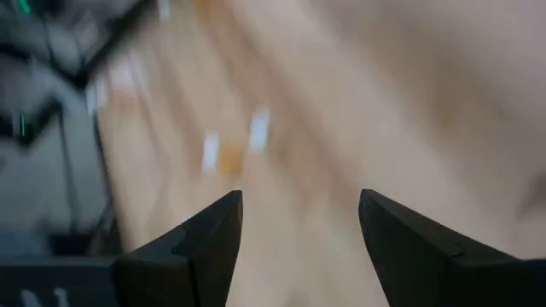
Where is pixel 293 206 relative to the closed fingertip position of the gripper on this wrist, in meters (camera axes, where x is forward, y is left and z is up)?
(0.253, -0.011, -0.049)

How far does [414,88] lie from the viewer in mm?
318

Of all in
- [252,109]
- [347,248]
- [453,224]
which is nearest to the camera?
[453,224]

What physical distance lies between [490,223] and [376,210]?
250 millimetres

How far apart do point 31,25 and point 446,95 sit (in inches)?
30.65

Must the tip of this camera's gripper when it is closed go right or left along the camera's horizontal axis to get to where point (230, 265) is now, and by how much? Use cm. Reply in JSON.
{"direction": "left", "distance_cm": 2.5}

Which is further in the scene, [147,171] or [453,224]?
[147,171]

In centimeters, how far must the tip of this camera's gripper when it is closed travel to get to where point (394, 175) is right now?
23.6

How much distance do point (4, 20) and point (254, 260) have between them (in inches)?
25.81

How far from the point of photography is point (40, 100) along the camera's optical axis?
710 mm

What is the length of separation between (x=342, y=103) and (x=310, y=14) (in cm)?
15.3

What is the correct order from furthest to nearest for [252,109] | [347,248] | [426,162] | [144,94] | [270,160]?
[144,94] → [252,109] → [270,160] → [347,248] → [426,162]

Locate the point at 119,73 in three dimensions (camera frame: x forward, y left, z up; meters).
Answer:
(0.618, 0.355, 0.183)

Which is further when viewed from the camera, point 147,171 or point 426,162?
point 147,171

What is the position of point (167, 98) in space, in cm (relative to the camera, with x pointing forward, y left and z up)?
(52.2, 20.6, 10.7)

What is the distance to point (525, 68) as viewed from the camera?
27.2 centimetres

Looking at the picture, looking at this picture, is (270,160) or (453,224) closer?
(453,224)

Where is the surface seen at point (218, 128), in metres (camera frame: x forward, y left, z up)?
(0.447, 0.093, 0.043)

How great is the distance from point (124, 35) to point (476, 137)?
0.71m

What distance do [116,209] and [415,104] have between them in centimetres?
54.3

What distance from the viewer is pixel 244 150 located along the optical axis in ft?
1.36

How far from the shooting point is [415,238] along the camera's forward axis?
70 mm

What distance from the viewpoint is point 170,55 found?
1.777ft

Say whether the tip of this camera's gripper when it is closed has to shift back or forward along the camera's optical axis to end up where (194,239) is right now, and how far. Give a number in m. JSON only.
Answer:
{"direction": "back", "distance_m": 0.044}

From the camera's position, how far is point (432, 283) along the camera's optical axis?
6.4cm

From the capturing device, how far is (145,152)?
0.52 meters

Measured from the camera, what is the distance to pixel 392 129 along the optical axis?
0.32 metres
